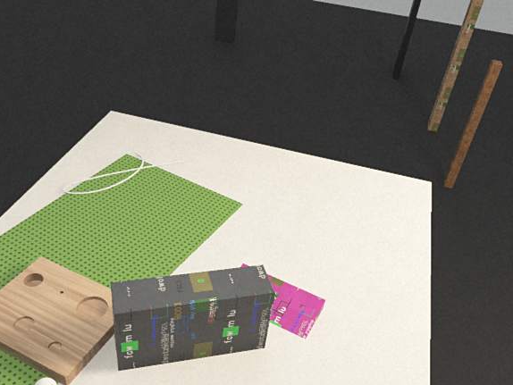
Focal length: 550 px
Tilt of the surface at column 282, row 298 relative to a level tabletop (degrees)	14
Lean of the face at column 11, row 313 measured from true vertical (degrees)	90
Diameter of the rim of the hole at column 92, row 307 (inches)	1.6
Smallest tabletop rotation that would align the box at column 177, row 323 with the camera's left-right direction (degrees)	17
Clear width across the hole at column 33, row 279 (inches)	1.0
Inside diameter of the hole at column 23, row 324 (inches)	1.0
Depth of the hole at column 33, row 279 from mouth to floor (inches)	0.6
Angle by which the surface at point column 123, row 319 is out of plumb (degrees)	0
